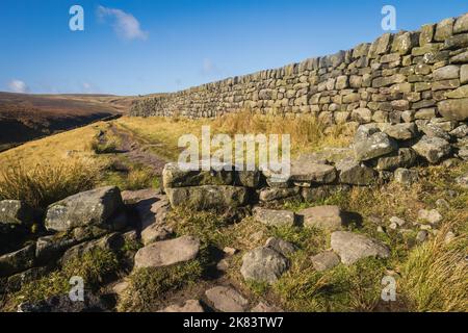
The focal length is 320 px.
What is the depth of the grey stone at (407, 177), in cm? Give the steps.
Opposite edges: (393, 174), (418, 178)
Physical size ~ 32.7 cm
Size in the image = sqrt((418 - 393)**2 + (178 - 174)**2) = 25 px
Distance from the camera = focal length * physical size / size in the image = 320 * 32.7 / 25 = 418.6 cm
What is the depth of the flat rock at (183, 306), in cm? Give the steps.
Opposite edges: (156, 311), (204, 311)
Physical size ~ 37.6 cm
Size in the image = 204 - 156 = 48 px
Distance from the camera = focal length * physical size / size in the image = 320 * 37.6 / 48 = 250.7 cm
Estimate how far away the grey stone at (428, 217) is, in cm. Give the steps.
Opposite edges: (418, 216), (442, 216)
Physical size ~ 26.6 cm
Size in the image = 442 - 418 = 24 px
Distance from the camera = focal length * physical size / size in the image = 320 * 26.6 / 24 = 354.7 cm
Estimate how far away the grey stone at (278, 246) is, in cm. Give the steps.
Opposite edges: (267, 239), (294, 252)
Physical size ~ 29.9 cm
Size in the image = sqrt((294 - 267)**2 + (252 - 239)**2) = 30 px
Distance from the camera = focal length * physical size / size in the image = 320 * 29.9 / 30 = 318.9 cm
